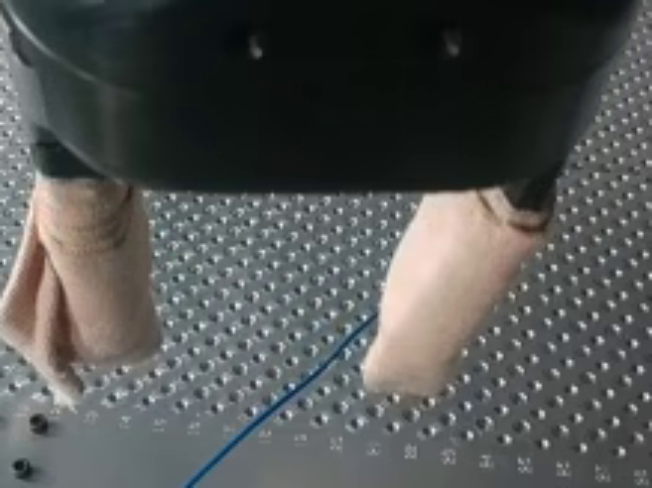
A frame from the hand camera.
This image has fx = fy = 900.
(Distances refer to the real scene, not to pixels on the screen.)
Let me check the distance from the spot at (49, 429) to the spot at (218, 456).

~99 mm

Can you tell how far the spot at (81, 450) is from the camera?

~480 mm

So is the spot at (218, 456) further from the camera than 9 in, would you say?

Yes

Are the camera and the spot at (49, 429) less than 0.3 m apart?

No

